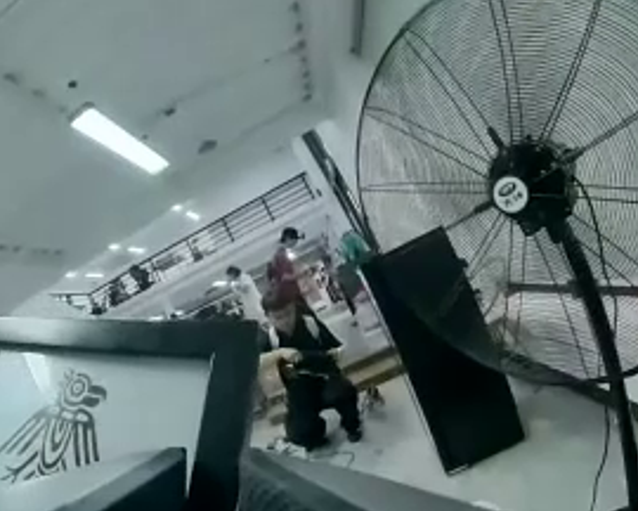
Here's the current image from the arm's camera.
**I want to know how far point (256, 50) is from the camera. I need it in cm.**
272.2 centimetres

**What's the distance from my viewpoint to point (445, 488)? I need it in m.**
1.436 metres

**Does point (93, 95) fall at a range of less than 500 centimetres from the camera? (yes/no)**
Yes

